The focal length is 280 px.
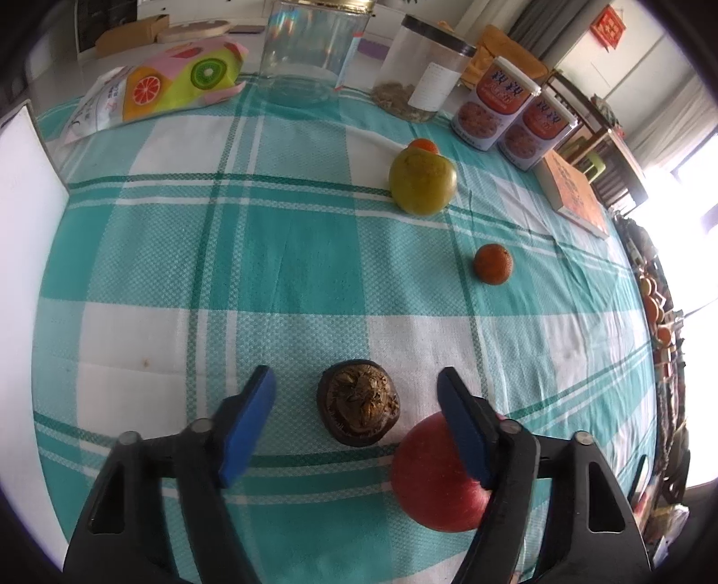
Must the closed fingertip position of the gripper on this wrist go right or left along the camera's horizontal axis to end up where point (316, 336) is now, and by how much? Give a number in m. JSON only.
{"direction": "left", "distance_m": 0.021}

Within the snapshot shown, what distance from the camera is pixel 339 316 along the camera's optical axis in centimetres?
15.6

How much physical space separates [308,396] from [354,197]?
0.137 m

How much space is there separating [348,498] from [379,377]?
2.81 inches

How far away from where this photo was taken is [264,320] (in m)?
0.142

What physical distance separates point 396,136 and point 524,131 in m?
0.195

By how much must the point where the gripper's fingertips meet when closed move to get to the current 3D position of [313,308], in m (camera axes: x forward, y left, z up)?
(0.022, 0.023, 0.028)

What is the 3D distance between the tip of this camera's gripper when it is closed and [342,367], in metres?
0.006

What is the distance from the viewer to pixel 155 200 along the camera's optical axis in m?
0.142

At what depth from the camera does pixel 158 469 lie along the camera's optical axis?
55 mm

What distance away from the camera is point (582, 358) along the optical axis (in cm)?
22.1

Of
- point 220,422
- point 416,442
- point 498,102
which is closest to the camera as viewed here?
point 220,422

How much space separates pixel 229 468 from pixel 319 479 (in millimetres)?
78

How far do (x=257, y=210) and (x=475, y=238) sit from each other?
0.569 ft

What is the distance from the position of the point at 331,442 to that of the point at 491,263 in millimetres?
162

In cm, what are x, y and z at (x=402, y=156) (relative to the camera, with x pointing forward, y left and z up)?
(17.4, -3.3, 9.8)

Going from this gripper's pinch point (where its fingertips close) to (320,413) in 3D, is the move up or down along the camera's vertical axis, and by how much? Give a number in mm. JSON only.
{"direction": "down", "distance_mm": 21}

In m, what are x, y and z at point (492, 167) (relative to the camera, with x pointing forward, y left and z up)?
(0.281, -0.167, 0.158)

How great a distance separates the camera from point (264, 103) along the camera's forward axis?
20.3 cm

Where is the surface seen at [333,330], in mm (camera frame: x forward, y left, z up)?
(152, 12, -18)

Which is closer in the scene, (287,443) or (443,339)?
(287,443)

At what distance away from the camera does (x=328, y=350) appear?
5.79 inches

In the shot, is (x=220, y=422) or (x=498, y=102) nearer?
(x=220, y=422)

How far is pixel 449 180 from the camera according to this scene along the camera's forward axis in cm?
17.2

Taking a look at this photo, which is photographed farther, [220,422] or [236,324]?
[236,324]

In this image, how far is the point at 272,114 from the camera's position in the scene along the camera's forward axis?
0.655 ft

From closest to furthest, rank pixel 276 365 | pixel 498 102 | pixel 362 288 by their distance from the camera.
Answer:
pixel 276 365 < pixel 362 288 < pixel 498 102
